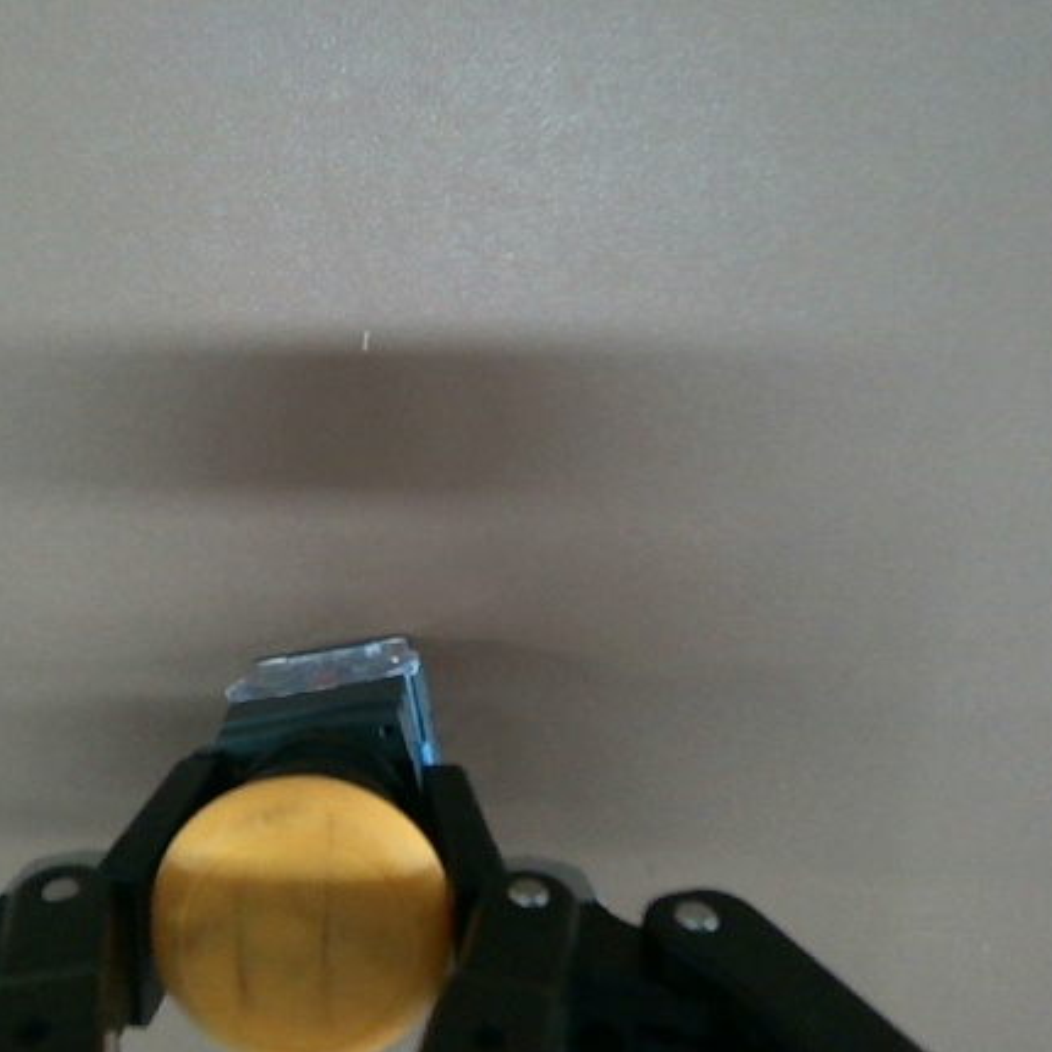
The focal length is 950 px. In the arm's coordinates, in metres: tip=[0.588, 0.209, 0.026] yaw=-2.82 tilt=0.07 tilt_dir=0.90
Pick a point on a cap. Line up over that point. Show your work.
Cap: at (304, 908)
Going straight down, the gripper lands at: (328, 815)
Gap right in the picture ≈ 0.003 m
Gap up in the picture ≈ 0.012 m (measured in the arm's xy plane; from this camera angle, the point appears below the landing spot)
Picture right, in the arm's axes = (cos(yaw), sin(yaw)) = (cos(-2.82), sin(-2.82)) = (-0.949, -0.316)
Picture up, in the arm's axes = (-sin(yaw), cos(yaw)) = (0.316, -0.949)
Move = gap right × picture right + gap up × picture up = 0.003 × (-0.949, -0.316) + 0.012 × (0.316, -0.949) = (0.001, -0.012) m
New position = tip + move = (0.588, 0.209) + (0.001, -0.012) = (0.589, 0.197) m
Distance to move = √(0.001² + (-0.012)²) = 0.012 m
Lined up before moving (within 0.02 m)? 0.012 < 0.02, so yes
